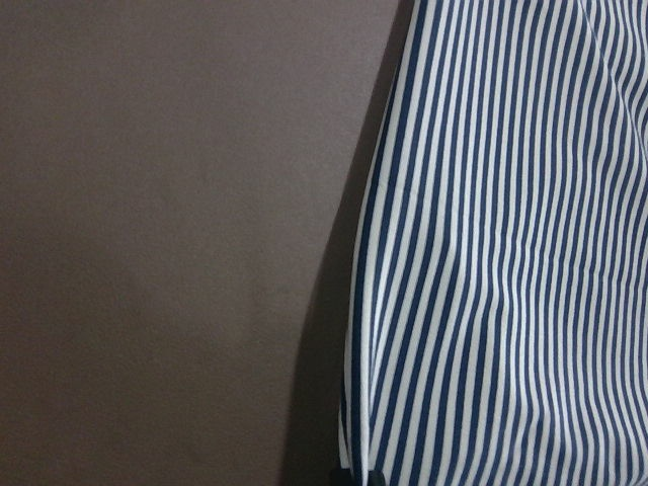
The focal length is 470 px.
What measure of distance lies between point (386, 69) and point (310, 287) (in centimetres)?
9.2

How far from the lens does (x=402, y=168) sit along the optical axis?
7.22 inches

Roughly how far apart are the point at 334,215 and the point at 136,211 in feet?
0.217

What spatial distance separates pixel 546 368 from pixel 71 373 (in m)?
0.184

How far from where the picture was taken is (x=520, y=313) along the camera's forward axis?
0.659ft

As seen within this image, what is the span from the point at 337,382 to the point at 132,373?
0.067m

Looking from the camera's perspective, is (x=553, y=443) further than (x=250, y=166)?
Yes

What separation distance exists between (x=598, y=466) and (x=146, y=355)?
19.7 cm

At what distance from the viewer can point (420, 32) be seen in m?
0.193

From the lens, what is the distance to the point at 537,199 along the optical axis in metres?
0.213

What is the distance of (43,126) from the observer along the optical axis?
136 mm

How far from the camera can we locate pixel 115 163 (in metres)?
0.143

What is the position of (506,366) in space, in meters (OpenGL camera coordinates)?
(0.074, -0.049, -0.192)

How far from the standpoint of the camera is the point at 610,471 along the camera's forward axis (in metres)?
0.209

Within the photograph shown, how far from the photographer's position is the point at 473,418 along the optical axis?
7.25 inches

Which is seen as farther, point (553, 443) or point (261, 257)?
point (553, 443)

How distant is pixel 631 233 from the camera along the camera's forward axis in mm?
236

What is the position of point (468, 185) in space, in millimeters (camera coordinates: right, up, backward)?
(60, 25, -197)

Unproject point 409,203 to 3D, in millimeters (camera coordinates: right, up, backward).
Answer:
(33, 17, -183)

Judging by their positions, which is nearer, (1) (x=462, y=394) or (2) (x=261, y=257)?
(2) (x=261, y=257)

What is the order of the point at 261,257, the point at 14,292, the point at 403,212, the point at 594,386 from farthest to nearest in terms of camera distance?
the point at 594,386, the point at 403,212, the point at 261,257, the point at 14,292

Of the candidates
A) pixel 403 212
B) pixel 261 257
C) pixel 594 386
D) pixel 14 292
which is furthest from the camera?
pixel 594 386

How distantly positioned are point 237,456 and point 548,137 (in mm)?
191
